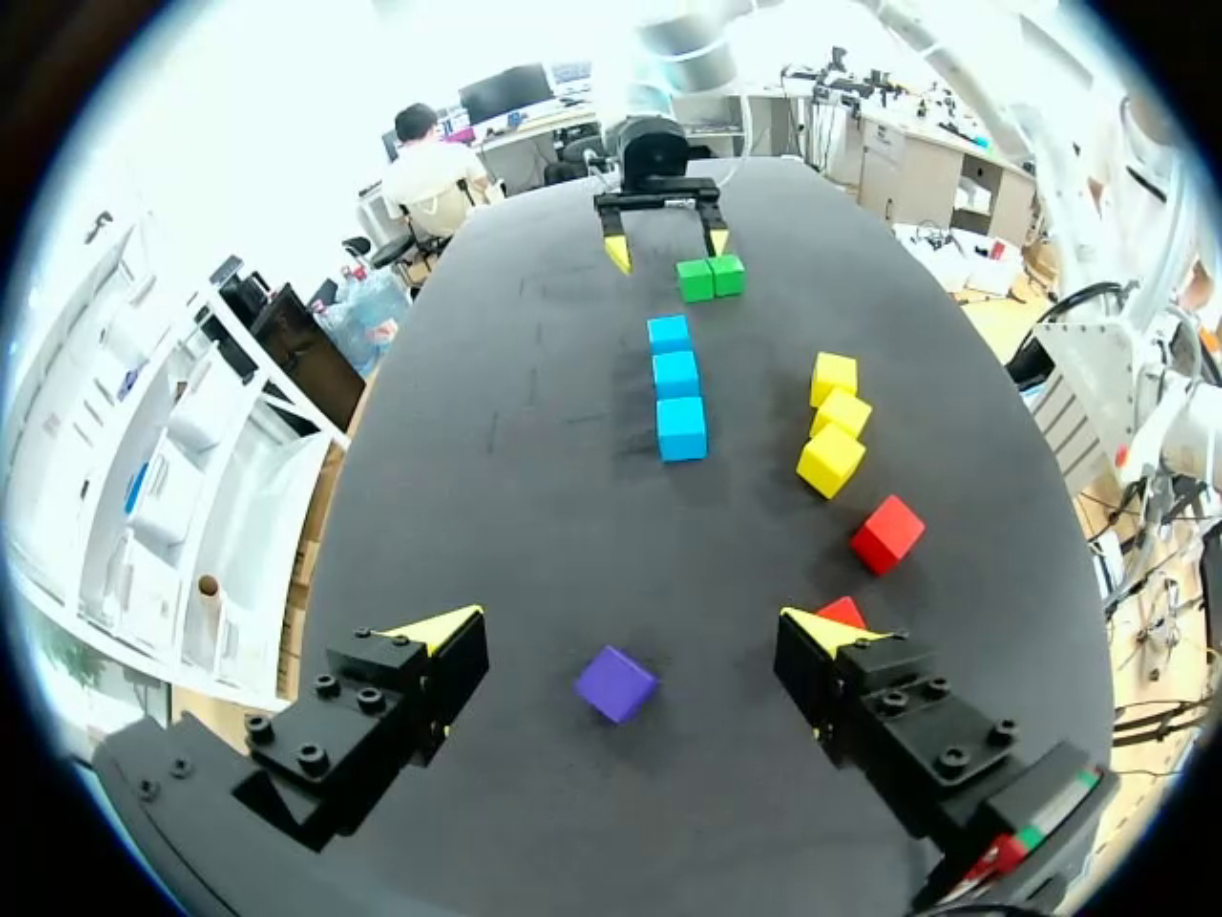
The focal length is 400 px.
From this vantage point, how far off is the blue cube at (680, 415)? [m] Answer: 0.258
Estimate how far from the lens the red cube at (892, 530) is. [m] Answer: 0.191
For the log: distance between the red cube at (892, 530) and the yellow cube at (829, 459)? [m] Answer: 0.058
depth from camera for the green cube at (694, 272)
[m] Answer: 0.344
